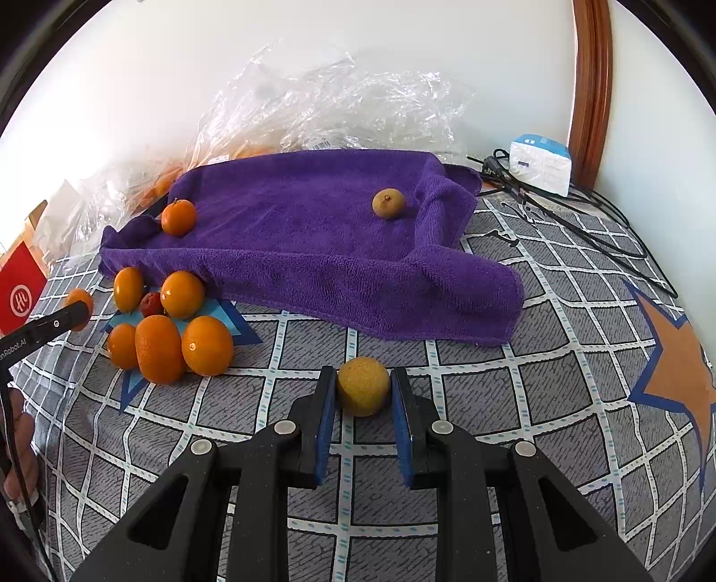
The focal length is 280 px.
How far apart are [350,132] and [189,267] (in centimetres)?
26.8

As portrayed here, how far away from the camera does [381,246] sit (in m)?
0.199

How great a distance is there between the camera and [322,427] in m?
0.078

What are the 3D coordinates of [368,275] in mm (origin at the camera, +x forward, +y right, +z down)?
(137, 3, -15)

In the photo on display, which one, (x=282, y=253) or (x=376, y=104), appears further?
(x=376, y=104)

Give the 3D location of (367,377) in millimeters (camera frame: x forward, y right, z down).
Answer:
(108, 2, 29)

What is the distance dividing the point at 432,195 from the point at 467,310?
0.311 feet

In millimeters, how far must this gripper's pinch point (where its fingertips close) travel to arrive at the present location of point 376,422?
21

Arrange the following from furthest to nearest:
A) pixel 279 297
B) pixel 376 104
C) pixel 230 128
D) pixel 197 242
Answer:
pixel 230 128, pixel 376 104, pixel 197 242, pixel 279 297

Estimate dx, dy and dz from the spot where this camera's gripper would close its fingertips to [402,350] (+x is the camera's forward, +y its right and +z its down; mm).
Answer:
(16, 20, -13)

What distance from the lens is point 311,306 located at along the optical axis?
15.9cm

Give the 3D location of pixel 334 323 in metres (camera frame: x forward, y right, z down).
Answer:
(0.160, -0.016, 0.011)

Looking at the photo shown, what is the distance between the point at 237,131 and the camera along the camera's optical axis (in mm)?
346

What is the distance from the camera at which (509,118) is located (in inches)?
13.91

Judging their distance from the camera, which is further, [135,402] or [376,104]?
[376,104]

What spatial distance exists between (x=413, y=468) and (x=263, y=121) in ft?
1.539

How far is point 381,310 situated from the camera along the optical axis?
0.471 ft

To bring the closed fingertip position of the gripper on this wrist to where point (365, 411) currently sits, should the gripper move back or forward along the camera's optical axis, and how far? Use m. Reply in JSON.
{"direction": "back", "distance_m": 0.019}

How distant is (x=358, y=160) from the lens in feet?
0.924

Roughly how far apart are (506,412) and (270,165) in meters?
0.350

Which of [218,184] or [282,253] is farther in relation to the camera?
[218,184]

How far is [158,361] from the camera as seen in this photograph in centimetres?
11.8

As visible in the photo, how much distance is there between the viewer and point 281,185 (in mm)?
299

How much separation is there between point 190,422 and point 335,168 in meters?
0.287

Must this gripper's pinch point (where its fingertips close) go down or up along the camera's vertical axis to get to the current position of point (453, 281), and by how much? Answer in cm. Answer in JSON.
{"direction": "up", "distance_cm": 4.8}

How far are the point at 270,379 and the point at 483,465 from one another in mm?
112

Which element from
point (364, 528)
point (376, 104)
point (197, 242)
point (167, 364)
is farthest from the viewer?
point (376, 104)
